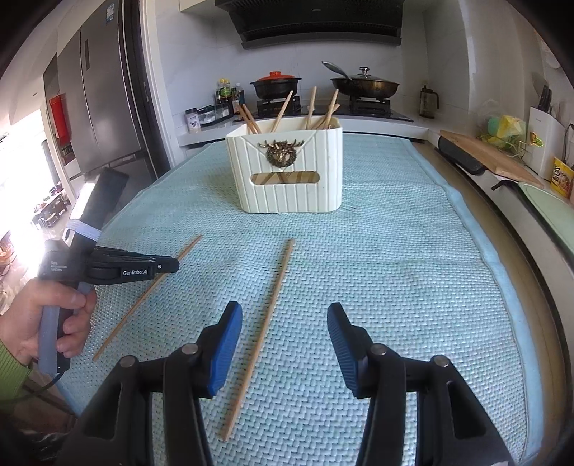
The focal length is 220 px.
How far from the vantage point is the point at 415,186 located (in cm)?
35.2

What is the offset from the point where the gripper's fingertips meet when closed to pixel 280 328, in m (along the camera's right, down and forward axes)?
(-0.004, 0.037, 0.065)

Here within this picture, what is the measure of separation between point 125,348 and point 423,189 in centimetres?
52.3

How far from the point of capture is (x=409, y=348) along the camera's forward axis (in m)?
0.158

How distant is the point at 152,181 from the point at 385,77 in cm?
141.3

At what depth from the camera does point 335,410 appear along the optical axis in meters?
0.130

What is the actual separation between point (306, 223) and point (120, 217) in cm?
44.7

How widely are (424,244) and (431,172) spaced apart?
0.303 metres

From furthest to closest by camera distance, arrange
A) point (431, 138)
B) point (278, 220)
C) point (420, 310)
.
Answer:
point (431, 138), point (278, 220), point (420, 310)

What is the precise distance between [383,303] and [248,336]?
13.5cm

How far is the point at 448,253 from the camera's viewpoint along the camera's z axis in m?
0.232

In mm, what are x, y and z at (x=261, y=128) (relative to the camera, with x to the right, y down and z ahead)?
(-39, -214, 354)

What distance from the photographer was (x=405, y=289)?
206mm

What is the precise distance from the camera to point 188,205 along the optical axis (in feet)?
1.321

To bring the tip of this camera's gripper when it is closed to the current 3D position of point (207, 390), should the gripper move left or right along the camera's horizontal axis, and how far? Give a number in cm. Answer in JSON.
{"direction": "left", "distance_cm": 2.5}

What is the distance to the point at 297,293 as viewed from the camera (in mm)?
224

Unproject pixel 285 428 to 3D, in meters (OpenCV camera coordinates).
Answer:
(0.002, 0.134, 0.123)

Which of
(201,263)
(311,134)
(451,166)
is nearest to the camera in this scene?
(311,134)

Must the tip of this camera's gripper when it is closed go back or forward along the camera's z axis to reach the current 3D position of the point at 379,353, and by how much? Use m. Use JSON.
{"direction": "back", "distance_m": 0.059}

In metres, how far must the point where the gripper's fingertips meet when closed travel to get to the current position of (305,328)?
0.075

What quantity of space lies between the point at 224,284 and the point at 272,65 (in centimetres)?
135.6

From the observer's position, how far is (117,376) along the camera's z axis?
50mm

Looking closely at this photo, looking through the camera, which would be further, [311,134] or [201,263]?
[201,263]

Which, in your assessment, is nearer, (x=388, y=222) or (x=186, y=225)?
(x=388, y=222)

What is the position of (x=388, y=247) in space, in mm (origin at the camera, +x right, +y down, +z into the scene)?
(132, 0, 257)

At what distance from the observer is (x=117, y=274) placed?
146mm
